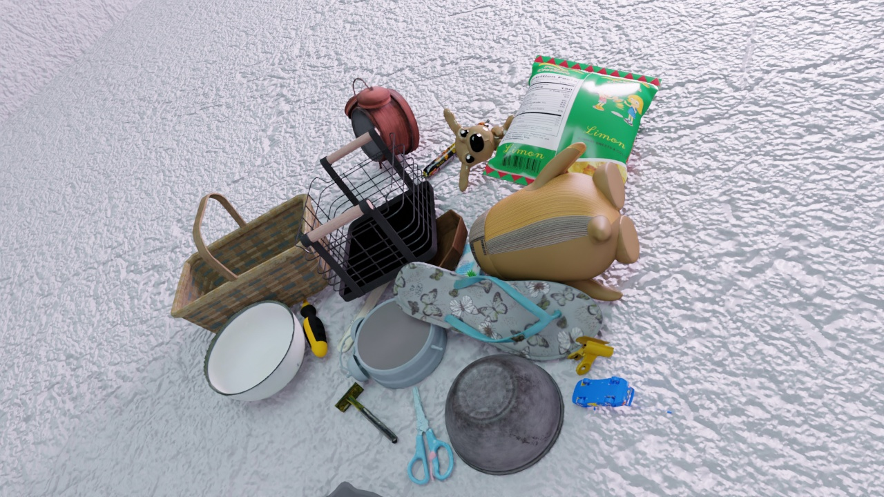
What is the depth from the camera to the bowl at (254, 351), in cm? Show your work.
Edge pixels: (207, 351), (305, 351)
True span across the view ≈ 14.3 cm
Span in the image = 305 − 207 = 98 px
Focal length ≈ 630 px
Depth = focal length × true span ÷ span in the image = 630 × 14.3 ÷ 98 = 91.9 cm
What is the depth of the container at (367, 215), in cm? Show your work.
Edge pixels: (320, 160), (394, 278)
True span across the view ≈ 20.7 cm
Span in the image = √((394 − 320)² + (278 − 160)²) = 139 px
Depth = focal length × true span ÷ span in the image = 630 × 20.7 ÷ 139 = 93.8 cm
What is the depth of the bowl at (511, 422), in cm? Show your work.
Edge pixels: (503, 353), (503, 474)
True span across the view ≈ 14.0 cm
Span in the image = 474 − 353 = 121 px
Depth = focal length × true span ÷ span in the image = 630 × 14.0 ÷ 121 = 72.9 cm
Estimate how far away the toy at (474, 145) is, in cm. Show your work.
Edge pixels: (513, 115), (460, 190)
True span across the view ≈ 14.5 cm
Span in the image = √((513 − 460)² + (190 − 115)²) = 92 px
Depth = focal length × true span ÷ span in the image = 630 × 14.5 ÷ 92 = 99.3 cm
